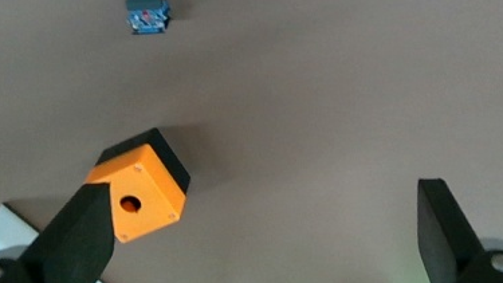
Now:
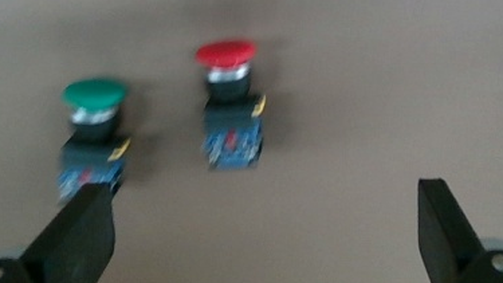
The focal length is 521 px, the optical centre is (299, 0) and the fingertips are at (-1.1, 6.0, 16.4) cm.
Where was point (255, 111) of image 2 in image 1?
out of view
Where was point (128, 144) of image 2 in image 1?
out of view
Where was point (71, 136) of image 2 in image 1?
out of view
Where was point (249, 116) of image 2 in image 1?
out of view
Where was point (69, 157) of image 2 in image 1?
[130, 4]
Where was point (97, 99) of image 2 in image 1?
out of view
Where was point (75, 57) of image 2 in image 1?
out of view
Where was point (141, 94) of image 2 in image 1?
out of view
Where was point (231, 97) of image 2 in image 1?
out of view
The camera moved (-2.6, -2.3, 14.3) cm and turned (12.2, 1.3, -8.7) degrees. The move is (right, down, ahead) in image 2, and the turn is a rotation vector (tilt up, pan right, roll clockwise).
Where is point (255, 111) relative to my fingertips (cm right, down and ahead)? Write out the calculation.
In image 1: out of view, so can't triangulate
Depth by eye ≈ 33.3 cm
Right of the camera = (x − centre x) × depth ÷ focal length = (255 − 299) × 33.3 ÷ 521 = -2.8 cm
Down from the camera = (y − centre y) × depth ÷ focal length = (111 − 0) × 33.3 ÷ 521 = 7.1 cm
From the fingertips = (right, down, depth) − fingertips = (-2.8, 7.1, 33.3) − (-1.1, 6.0, 16.4) = (-1.7, 1.1, 16.9) cm
Would closing now pinch that exact spot? no
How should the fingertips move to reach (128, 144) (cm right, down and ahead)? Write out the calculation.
In image 1: out of view, so can't triangulate
Depth by eye ≈ 35.6 cm
Right of the camera = (x − centre x) × depth ÷ focal length = (128 − 299) × 35.6 ÷ 521 = -11.7 cm
Down from the camera = (y − centre y) × depth ÷ focal length = (144 − 0) × 35.6 ÷ 521 = 9.8 cm
From the fingertips = (right, down, depth) − fingertips = (-11.7, 9.8, 35.6) − (-1.1, 6.0, 16.4) = (-10.6, 3.8, 19.2) cm
Would closing now pinch that exact spot? no
